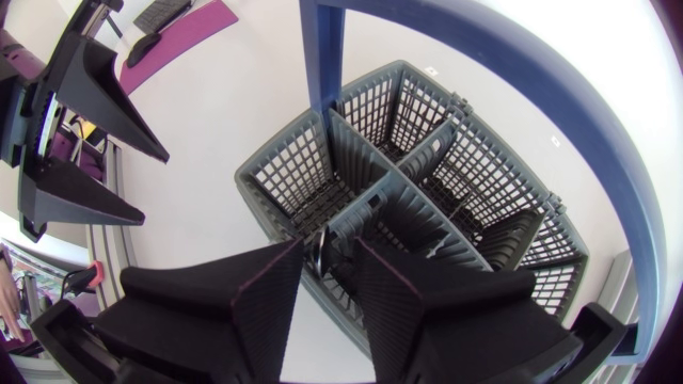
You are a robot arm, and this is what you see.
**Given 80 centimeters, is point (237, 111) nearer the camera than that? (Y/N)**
Y

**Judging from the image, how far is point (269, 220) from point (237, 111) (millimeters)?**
approximately 241 millimeters

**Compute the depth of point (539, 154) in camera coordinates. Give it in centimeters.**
approximately 25.1 centimeters

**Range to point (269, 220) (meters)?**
approximately 0.125 meters

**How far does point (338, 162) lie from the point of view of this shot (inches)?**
approximately 7.9 inches

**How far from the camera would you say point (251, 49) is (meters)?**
approximately 0.368 meters

